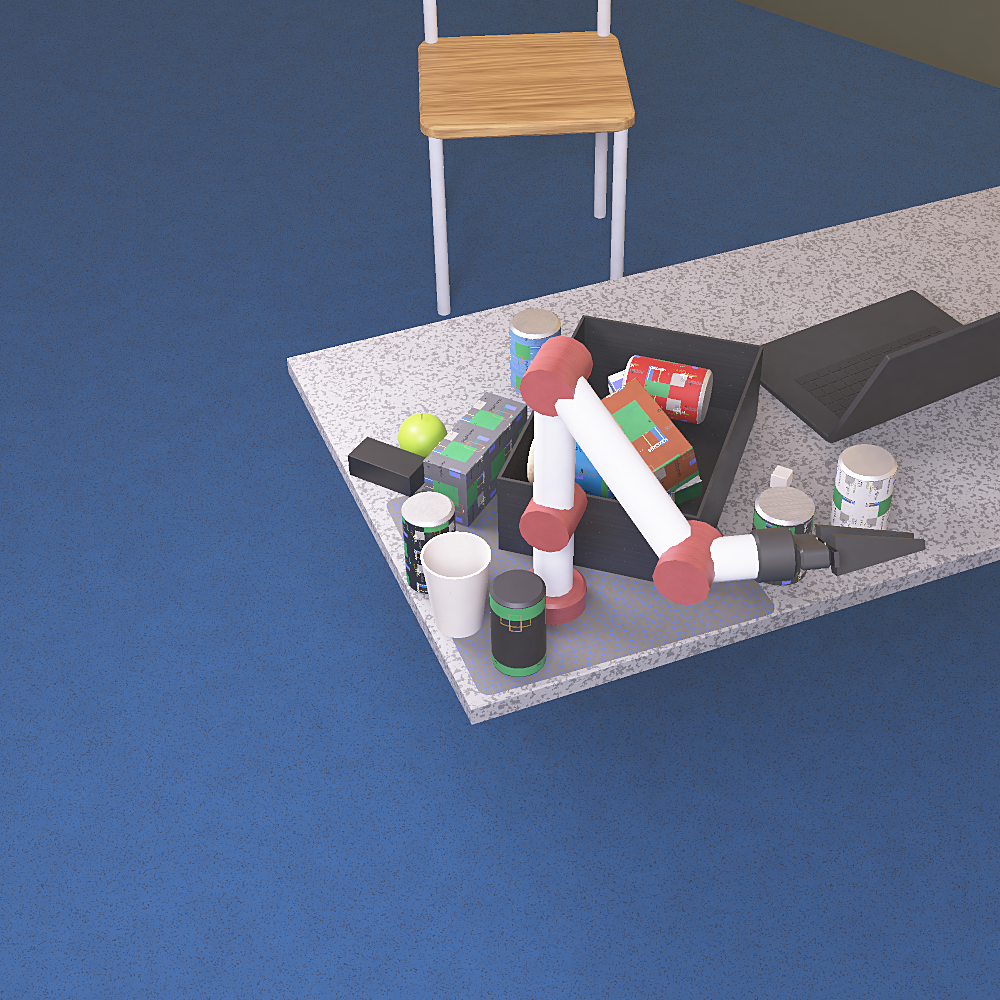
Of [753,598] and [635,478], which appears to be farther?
[753,598]

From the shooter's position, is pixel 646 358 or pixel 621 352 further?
pixel 621 352

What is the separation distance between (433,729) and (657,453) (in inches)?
33.81

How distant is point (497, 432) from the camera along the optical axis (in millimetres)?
2233

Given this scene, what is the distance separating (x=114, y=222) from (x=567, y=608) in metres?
2.349

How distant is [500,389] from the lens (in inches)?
96.82

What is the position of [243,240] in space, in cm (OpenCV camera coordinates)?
(-60.3, -61.0, 396.0)

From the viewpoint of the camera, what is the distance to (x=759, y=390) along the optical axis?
244.5cm

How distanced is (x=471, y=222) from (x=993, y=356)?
6.113 feet

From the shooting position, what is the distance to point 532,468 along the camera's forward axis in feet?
7.009

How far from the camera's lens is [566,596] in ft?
6.803

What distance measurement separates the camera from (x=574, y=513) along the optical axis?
199.6cm

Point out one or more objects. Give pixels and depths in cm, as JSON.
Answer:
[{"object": "box", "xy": [387, 466], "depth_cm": 227.2}, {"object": "can", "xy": [518, 622], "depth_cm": 195.4}]

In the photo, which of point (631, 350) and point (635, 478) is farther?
point (631, 350)

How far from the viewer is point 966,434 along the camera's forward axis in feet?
7.734

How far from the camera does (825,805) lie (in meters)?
2.646

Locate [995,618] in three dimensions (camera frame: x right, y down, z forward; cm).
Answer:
(86.9, 20.8, 295.4)

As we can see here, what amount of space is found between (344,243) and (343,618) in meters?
1.255
